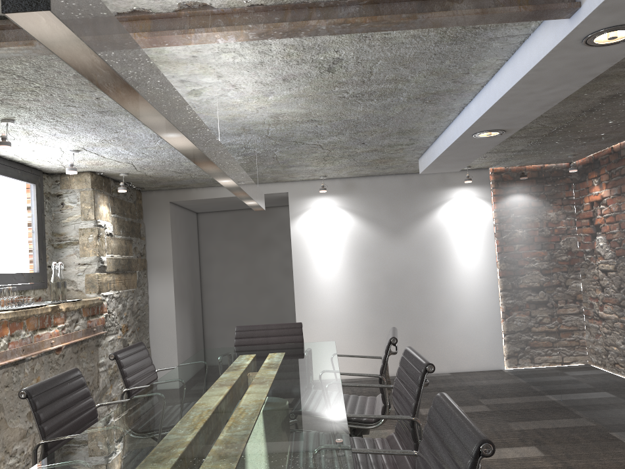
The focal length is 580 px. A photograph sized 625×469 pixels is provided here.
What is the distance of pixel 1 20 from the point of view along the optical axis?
81.4 inches

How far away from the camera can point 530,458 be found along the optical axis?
347cm

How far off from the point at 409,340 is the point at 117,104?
4.13 metres

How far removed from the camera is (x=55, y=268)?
14.1 feet

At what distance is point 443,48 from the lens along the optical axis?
258cm

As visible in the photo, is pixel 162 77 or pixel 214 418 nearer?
pixel 162 77

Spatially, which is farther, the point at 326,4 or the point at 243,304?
the point at 243,304

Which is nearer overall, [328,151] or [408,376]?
[408,376]

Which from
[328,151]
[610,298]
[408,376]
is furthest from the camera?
[328,151]

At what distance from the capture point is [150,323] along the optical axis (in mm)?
6259

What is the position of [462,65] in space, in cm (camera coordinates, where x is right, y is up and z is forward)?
(73, 82, 283)

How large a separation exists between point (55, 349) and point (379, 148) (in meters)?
2.87

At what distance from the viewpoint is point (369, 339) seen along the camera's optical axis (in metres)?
6.21

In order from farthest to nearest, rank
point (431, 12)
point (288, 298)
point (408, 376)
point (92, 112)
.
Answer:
point (288, 298) > point (92, 112) > point (408, 376) > point (431, 12)

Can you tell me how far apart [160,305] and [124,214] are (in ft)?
3.75

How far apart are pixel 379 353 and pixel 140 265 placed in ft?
8.76

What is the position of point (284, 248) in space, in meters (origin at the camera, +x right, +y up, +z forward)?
(-0.37, -0.19, 7.64)

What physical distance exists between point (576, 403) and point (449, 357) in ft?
6.09

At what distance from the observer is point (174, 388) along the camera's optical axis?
8.73 ft

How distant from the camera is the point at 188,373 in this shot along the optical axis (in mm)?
3019

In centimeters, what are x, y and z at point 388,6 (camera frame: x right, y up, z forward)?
(27, 81, 207)

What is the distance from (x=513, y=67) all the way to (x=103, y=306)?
3.78 meters

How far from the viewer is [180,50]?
2.42m
